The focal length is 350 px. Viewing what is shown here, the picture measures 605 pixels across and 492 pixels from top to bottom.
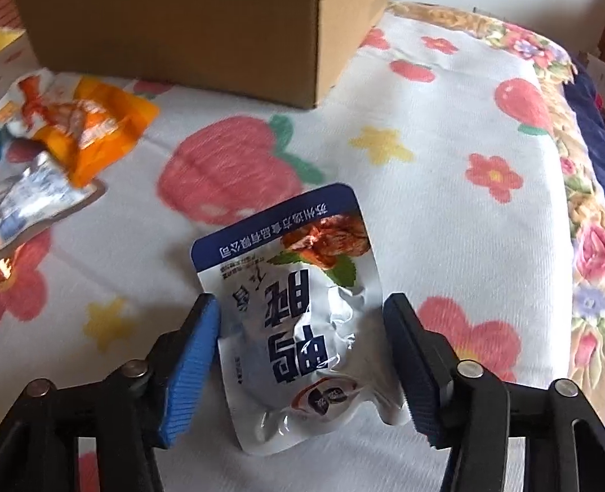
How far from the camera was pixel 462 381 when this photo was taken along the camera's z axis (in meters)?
0.07

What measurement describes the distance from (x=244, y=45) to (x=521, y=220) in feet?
0.56

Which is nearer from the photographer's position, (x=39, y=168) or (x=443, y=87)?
(x=39, y=168)

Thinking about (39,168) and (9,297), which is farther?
(39,168)

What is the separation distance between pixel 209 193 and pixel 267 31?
0.288ft

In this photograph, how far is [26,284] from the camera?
0.13 metres

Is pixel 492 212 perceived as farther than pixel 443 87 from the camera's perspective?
No

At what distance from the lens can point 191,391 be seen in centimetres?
8.4

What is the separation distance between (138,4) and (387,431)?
24.8 cm

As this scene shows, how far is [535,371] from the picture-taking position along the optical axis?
106 millimetres

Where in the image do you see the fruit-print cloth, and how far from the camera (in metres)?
[451, 178], 0.162 metres

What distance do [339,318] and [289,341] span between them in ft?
0.06

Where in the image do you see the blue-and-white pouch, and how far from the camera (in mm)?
[296, 325], 102 mm

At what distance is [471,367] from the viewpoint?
0.08m

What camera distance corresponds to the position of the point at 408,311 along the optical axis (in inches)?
4.09

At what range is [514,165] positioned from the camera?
16.8cm

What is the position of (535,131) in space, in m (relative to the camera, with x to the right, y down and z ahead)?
(0.159, -0.074, 0.187)

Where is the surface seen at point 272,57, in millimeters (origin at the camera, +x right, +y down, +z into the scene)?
(-16, -100, 165)

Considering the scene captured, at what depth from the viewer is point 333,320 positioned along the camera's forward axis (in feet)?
0.34
